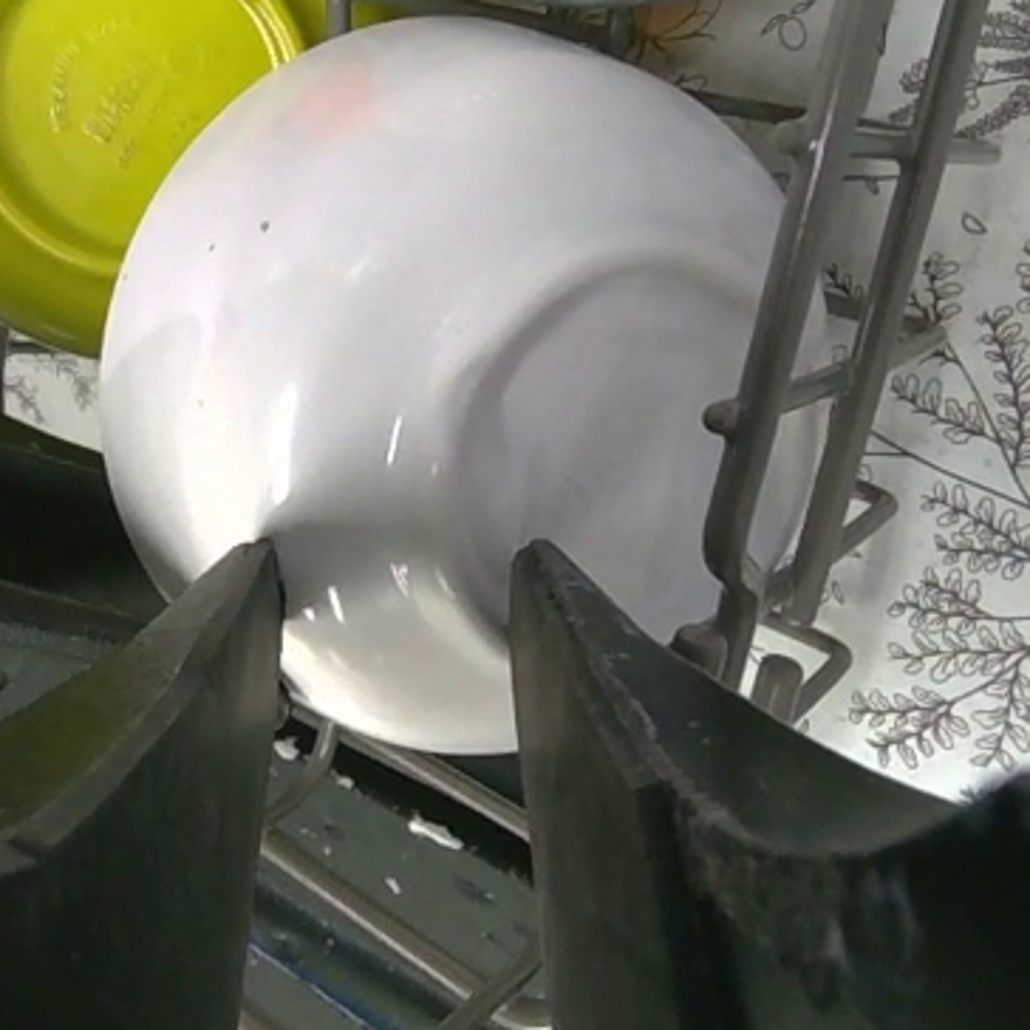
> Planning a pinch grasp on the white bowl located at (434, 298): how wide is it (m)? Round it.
0.08
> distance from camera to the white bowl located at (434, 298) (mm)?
154
